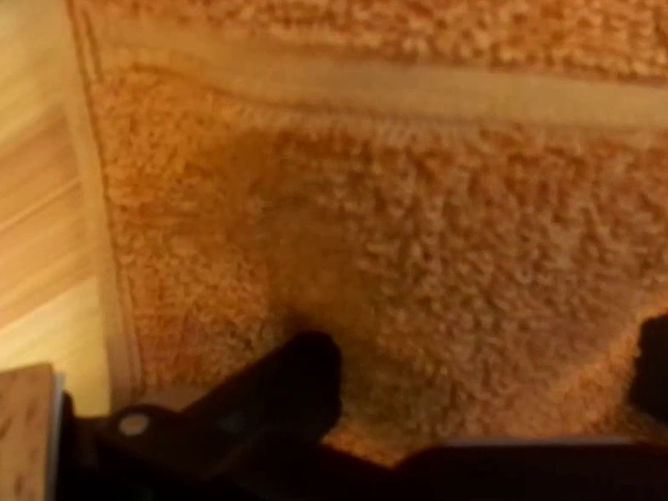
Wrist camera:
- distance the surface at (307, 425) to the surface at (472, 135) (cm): 6
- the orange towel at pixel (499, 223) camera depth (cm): 11
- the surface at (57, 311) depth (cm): 13
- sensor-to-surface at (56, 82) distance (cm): 11
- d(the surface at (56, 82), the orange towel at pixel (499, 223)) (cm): 8
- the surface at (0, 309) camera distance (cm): 13
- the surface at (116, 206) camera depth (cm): 12
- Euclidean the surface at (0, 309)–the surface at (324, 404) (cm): 7
